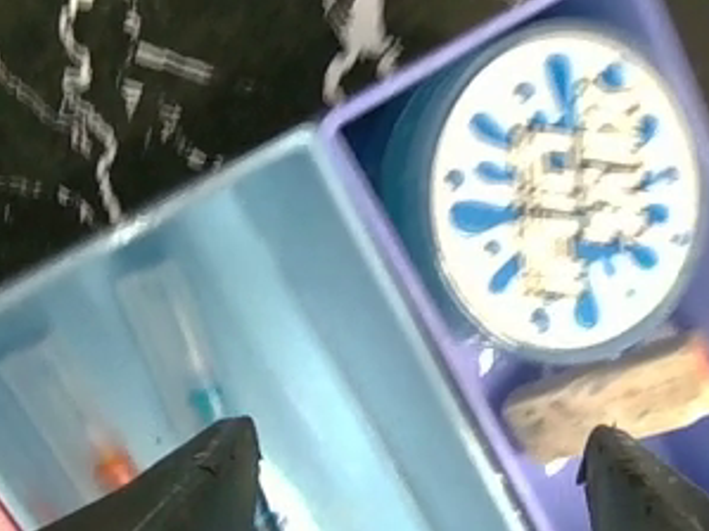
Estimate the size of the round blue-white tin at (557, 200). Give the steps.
Physical size ≈ 6.4 cm
Opposite edges: (477, 56), (635, 342)
Apparent size = √((635 - 477)² + (342 - 56)²) = 327 px
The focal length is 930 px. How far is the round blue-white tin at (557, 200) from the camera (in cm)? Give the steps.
Depth = focal length · physical size / apparent size = 930 · 6.4 / 327 = 18.2 cm
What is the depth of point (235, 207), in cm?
22.0
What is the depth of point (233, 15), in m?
0.220
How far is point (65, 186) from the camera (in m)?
0.210
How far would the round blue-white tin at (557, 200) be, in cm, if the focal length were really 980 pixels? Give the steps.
Depth = focal length · physical size / apparent size = 980 · 6.4 / 327 = 19.2 cm
